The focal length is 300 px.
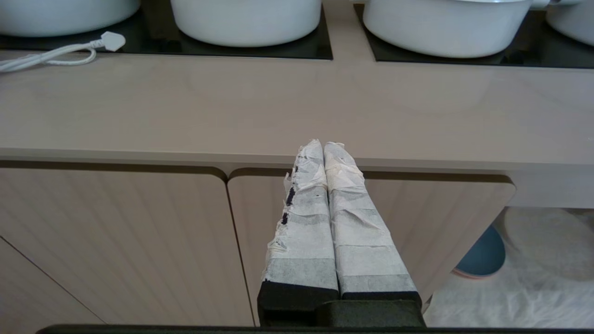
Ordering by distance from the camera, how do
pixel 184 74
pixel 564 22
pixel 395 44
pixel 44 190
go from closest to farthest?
pixel 44 190, pixel 184 74, pixel 395 44, pixel 564 22

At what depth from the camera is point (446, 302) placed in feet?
2.396

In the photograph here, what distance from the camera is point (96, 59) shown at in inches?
21.99

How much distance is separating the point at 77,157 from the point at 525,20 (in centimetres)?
102.1

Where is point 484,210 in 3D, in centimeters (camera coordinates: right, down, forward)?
(28.0, 6.0, 45.1)

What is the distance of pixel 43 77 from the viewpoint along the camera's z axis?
1.663 feet

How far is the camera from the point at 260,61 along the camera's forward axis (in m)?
0.567

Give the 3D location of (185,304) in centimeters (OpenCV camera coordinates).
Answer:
(-27.3, 32.1, 72.2)

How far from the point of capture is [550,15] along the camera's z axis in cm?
73.7

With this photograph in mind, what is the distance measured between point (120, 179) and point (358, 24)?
616 mm

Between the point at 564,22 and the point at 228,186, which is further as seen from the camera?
the point at 564,22

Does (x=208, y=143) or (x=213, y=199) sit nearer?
(x=208, y=143)

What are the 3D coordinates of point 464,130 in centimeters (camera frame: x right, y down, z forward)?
(24.1, -5.9, 43.6)

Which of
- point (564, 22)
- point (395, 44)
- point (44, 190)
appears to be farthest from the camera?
point (564, 22)

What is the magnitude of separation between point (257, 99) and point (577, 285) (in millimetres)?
888

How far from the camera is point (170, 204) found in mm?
451

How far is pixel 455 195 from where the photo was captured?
42.8cm

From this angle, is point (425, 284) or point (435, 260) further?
point (425, 284)

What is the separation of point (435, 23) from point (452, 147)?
11.24 inches

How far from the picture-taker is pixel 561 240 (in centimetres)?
81.8

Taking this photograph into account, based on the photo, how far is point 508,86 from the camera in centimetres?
53.0

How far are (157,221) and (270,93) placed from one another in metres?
0.276

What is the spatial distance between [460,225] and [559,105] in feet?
0.850
